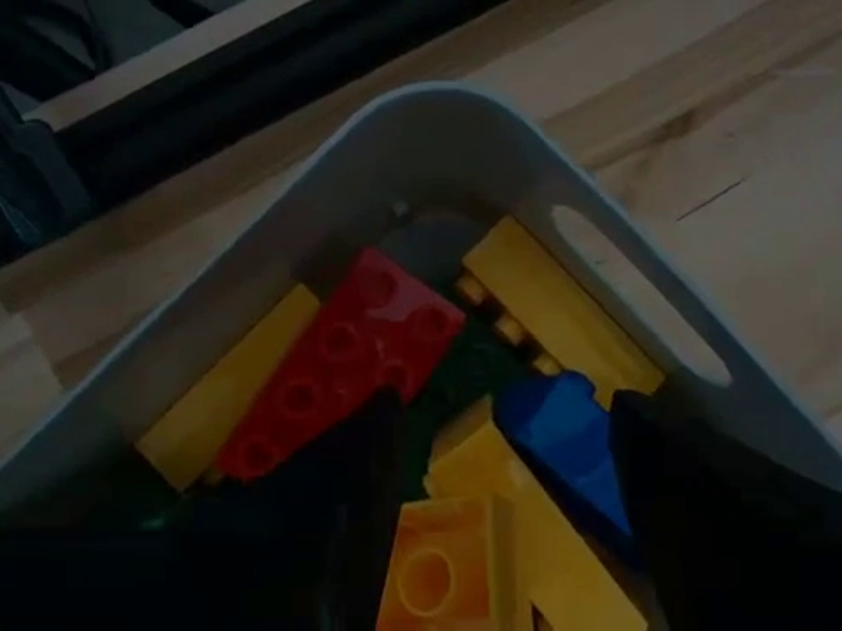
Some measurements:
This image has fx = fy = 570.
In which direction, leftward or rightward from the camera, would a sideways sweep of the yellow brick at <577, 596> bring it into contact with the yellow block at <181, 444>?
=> Leftward.
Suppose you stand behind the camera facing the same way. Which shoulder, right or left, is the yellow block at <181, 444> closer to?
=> Left.
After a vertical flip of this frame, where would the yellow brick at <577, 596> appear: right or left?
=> Right.
